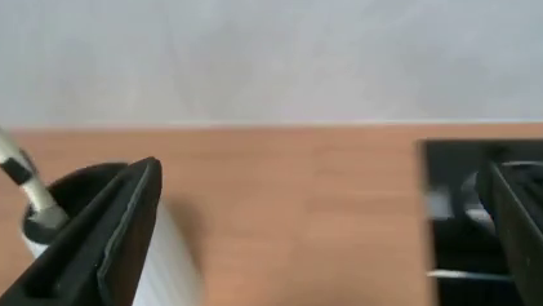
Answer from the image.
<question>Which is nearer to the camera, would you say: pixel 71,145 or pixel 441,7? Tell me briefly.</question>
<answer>Pixel 441,7, it seems.</answer>
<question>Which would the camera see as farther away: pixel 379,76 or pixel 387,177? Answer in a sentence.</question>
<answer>My answer is pixel 379,76.</answer>
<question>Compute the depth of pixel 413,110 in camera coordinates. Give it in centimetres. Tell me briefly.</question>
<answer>Somewhere near 86.5 centimeters.</answer>
